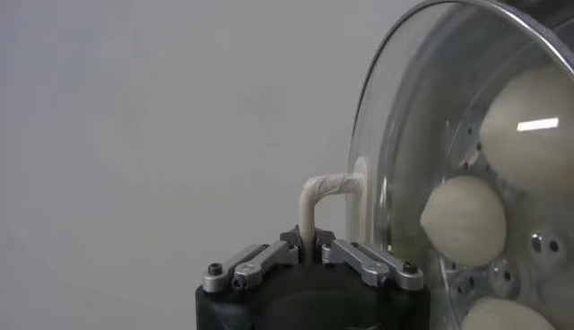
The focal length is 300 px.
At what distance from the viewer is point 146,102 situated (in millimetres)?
487

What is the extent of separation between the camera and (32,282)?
486mm

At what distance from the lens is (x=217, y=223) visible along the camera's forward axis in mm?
493

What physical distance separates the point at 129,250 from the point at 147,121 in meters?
0.218

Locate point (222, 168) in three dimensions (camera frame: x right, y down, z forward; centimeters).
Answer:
(-10.9, 0.3, 49.1)

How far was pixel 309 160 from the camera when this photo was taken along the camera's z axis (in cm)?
49.3

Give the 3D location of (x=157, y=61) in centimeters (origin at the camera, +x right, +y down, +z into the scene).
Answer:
(-21.9, -17.4, 48.8)

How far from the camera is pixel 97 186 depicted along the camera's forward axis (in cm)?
48.6

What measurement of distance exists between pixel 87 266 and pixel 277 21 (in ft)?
1.710

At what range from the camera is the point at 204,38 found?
0.492 m

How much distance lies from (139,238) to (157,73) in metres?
0.275

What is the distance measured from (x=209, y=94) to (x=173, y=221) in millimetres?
219

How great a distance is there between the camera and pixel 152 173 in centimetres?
49.0

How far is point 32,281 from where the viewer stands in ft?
1.593

